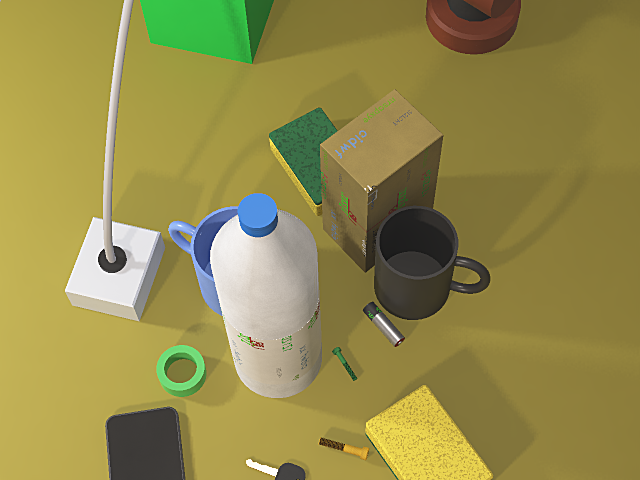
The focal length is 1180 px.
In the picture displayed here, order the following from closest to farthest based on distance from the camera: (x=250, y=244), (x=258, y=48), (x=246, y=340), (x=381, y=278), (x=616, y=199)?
(x=250, y=244) → (x=246, y=340) → (x=381, y=278) → (x=616, y=199) → (x=258, y=48)

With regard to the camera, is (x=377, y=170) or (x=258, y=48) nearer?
(x=377, y=170)

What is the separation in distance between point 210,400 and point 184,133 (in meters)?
0.309

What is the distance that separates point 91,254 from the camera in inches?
46.73

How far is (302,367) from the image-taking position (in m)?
1.106

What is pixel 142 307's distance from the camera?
1.195 m

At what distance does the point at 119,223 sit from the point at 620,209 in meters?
0.522

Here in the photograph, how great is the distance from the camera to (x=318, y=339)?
110.0 centimetres

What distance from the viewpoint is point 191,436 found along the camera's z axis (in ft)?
3.748

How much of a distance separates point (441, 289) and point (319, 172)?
7.45 inches

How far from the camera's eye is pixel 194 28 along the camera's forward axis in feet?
4.258

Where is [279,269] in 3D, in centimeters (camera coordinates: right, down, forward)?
(-3.2, 2.3, 93.3)

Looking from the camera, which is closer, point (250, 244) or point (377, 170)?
point (250, 244)

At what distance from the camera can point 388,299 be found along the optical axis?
116.9 cm

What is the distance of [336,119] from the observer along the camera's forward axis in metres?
1.299

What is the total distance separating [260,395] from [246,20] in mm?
400

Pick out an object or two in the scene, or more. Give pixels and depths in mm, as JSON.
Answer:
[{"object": "bolt", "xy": [345, 448], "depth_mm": 1124}, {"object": "bottle", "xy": [269, 297], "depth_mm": 946}]

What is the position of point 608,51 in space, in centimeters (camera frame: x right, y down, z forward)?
(32.5, -21.2, 133.2)
